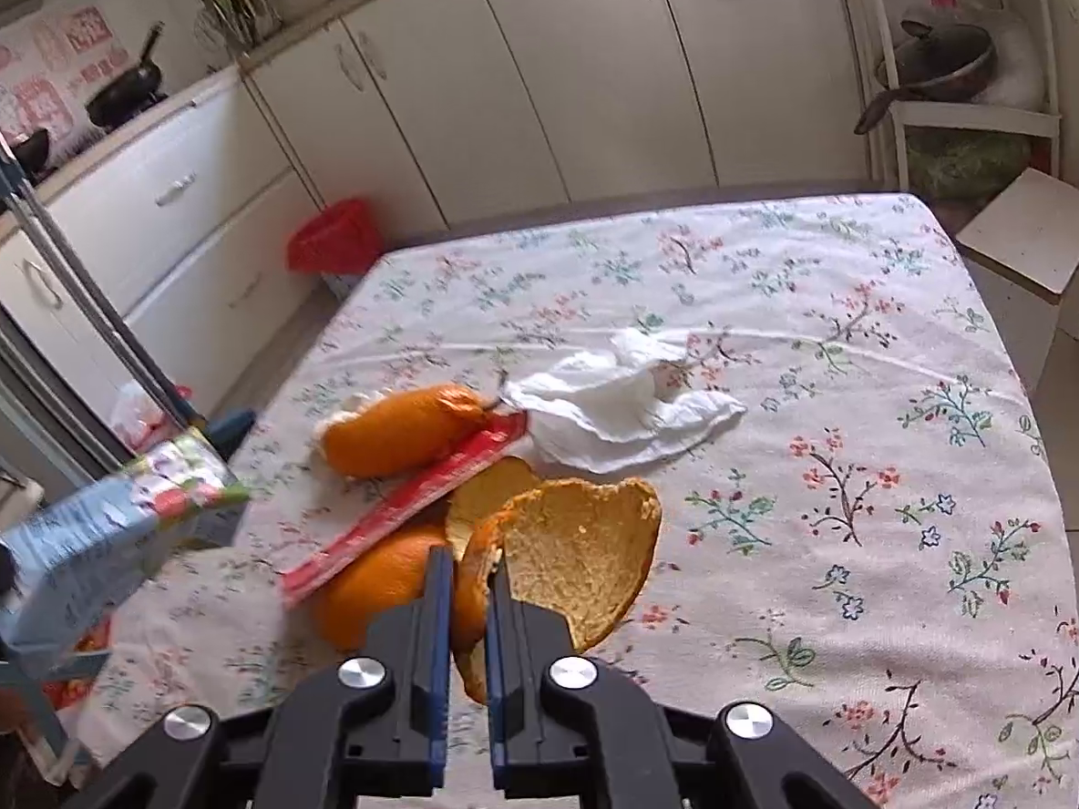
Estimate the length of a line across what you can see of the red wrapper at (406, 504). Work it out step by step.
Actual size: about 15.0 cm
Opposite edges: (283, 597), (526, 414)
Size in pixels = sqrt((526 - 283)^2 + (597 - 414)^2) = 304 px
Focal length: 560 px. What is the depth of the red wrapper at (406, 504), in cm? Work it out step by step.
Depth = focal length * actual size / size in pixels = 560 * 15.0 / 304 = 27.6 cm
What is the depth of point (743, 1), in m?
0.735
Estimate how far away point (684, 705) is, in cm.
16.8
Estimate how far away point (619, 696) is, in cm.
7.0
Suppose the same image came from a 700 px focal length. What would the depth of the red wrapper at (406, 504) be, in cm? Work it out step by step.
Depth = focal length * actual size / size in pixels = 700 * 15.0 / 304 = 34.5 cm
